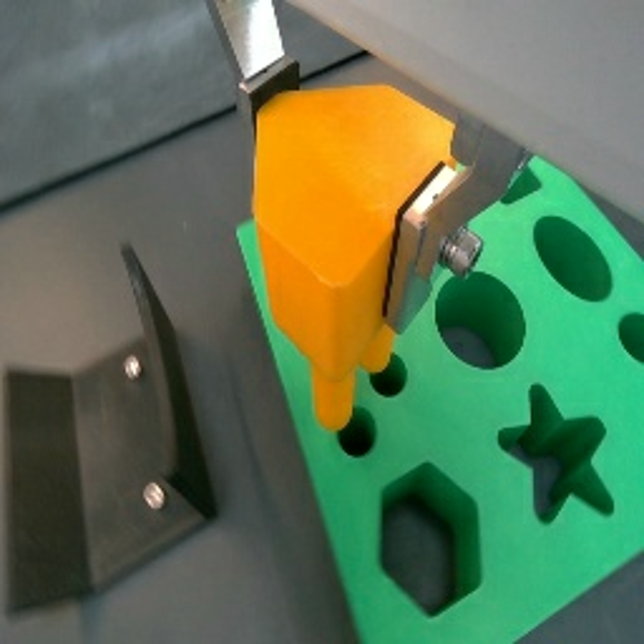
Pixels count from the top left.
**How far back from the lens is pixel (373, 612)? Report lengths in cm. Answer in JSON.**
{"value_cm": 17.6}

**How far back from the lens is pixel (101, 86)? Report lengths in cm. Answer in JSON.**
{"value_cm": 37.0}

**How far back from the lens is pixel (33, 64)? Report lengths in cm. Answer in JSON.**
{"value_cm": 35.5}

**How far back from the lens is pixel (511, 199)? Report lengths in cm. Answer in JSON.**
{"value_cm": 30.7}

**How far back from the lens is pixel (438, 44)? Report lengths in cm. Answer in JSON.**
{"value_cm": 6.8}

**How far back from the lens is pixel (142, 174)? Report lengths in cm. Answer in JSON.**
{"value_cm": 37.5}

